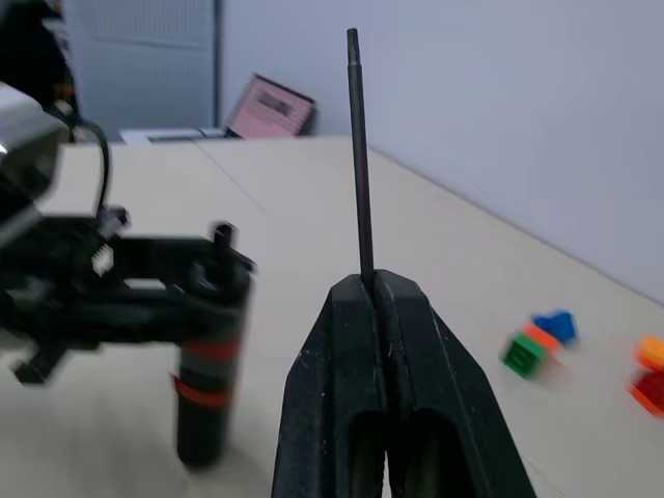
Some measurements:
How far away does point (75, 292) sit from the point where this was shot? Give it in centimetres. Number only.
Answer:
16.6
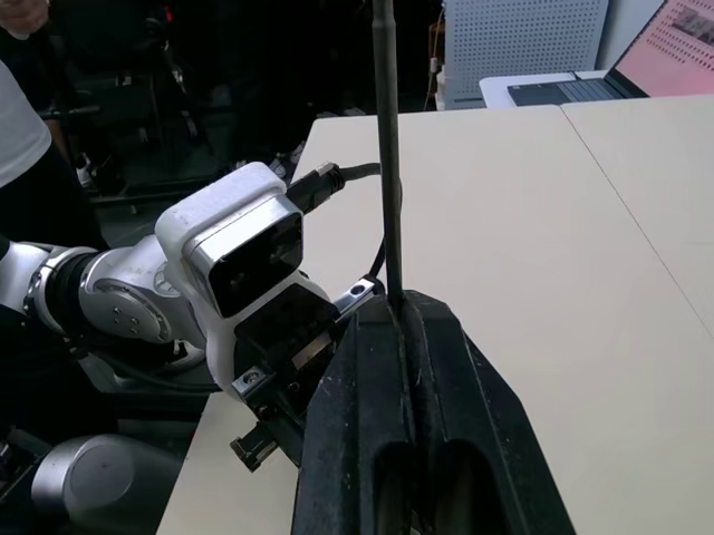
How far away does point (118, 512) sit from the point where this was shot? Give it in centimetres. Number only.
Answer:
39.5
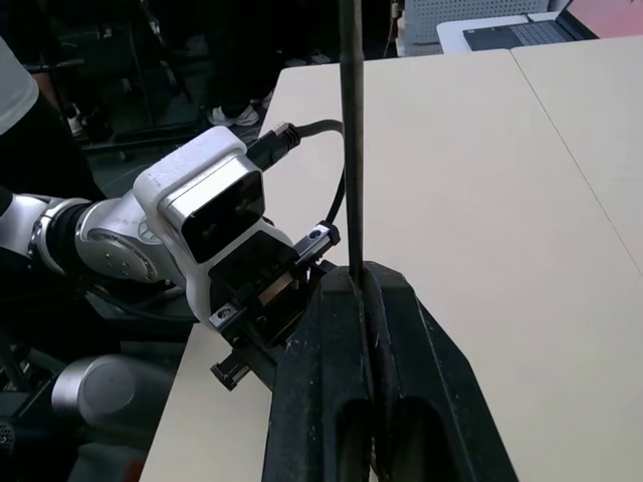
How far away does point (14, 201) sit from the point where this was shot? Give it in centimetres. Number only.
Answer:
31.4
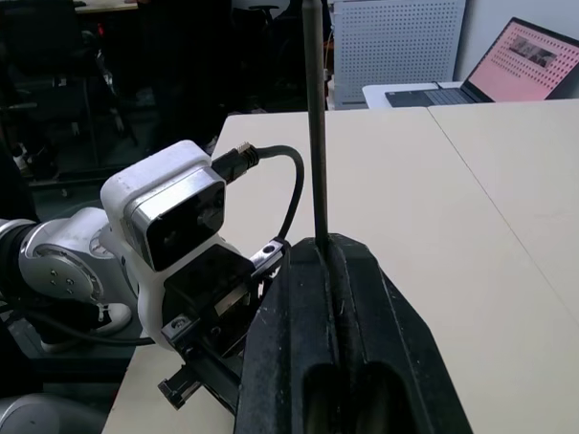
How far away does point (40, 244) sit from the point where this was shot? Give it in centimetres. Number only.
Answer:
25.0
